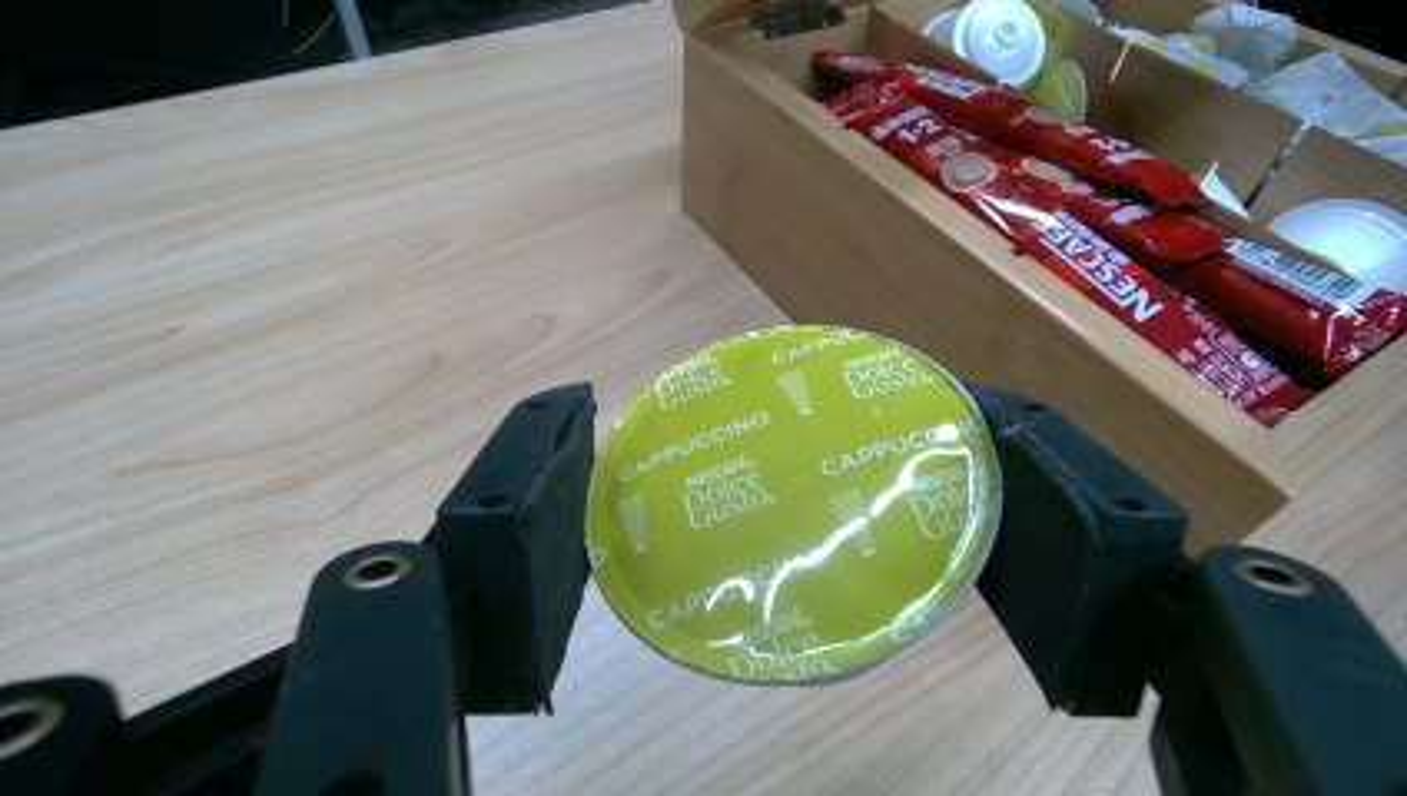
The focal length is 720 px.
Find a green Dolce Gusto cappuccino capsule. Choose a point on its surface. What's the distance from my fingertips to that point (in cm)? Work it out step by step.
Where the fingertips would meet: pixel (765, 446), depth ~ 11.4 cm
Green Dolce Gusto cappuccino capsule: pixel (794, 509), depth ~ 7.6 cm
Forward = object depth - fingertip depth = 7.6 - 11.4 = -3.8 cm
Right of the fingertips ~ 0.0 cm
Down from the fingertips ~ 0.4 cm
Distance = sqrt(forward**2 + right**2 + down**2) = sqrt((-3.8)**2 + 0.0**2 + 0.4**2) = 3.8 cm
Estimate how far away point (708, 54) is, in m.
0.250
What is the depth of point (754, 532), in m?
0.076
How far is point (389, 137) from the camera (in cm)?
34.1
